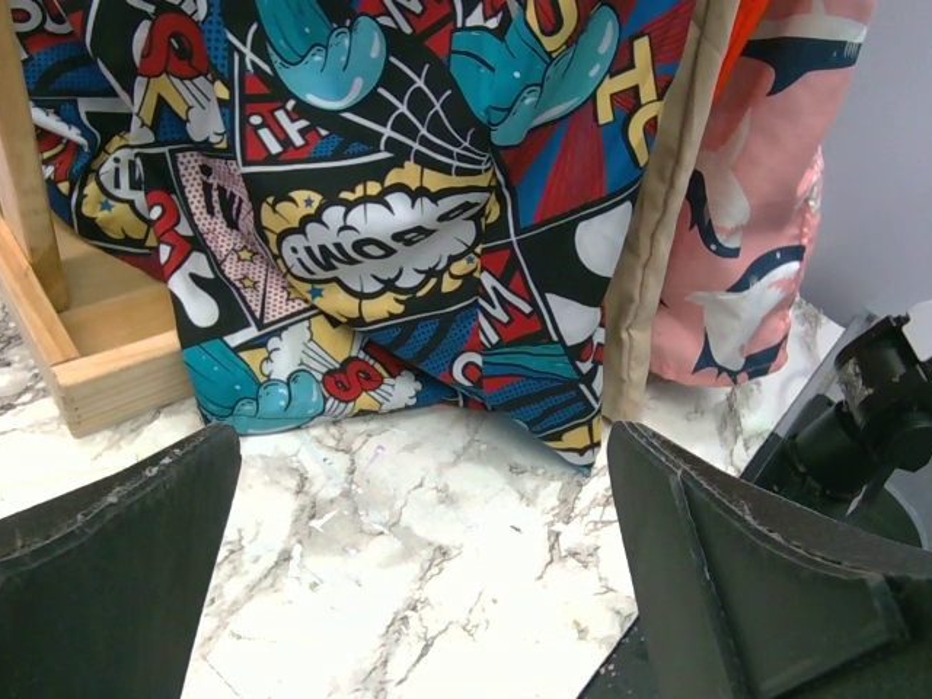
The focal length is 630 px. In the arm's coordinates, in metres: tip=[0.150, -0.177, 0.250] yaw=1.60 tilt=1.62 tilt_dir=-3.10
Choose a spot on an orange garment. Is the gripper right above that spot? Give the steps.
Orange garment: at (740, 37)
Where the gripper would land: below the picture
Offset right in the picture ≈ 0.177 m
Offset up in the picture ≈ 0.306 m
Picture right, in the arm's axes = (cos(yaw), sin(yaw)) = (cos(1.60), sin(1.60)) = (-0.029, 1.000)
Picture up, in the arm's axes = (-sin(yaw), cos(yaw)) = (-1.000, -0.029)
Move = offset right · picture right + offset up · picture up = 0.177 · (-0.029, 1.000) + 0.306 · (-1.000, -0.029) = (-0.311, 0.168) m
Target = tip + move = (0.150, -0.177) + (-0.311, 0.168) = (-0.161, -0.009) m
Length of the move = √((-0.311)² + 0.168²) = 0.353 m
Lined up (within 0.02 m)? 0.353 ≥ 0.02, so no
